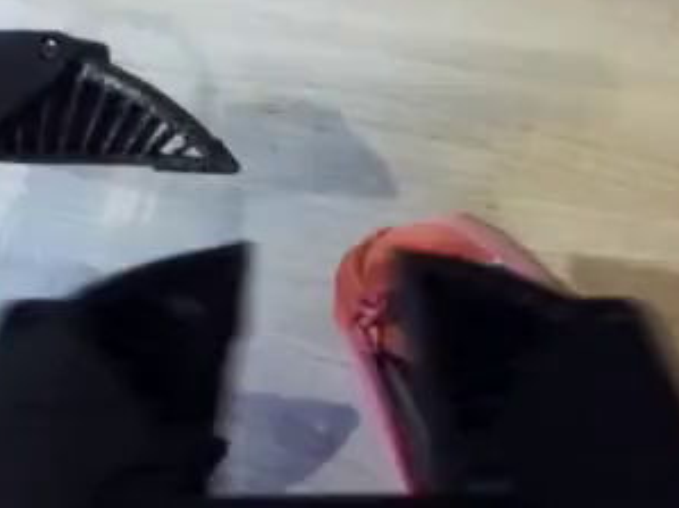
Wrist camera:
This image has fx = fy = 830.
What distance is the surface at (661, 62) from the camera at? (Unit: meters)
About 0.33 m.

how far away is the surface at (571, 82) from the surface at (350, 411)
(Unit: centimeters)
They're about 17 cm apart.

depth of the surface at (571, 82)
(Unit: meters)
Somewhere near 0.35 m.

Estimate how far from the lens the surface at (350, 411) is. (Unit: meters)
The depth is 0.37 m.

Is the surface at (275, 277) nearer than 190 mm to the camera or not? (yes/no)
No

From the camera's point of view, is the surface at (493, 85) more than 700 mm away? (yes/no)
No

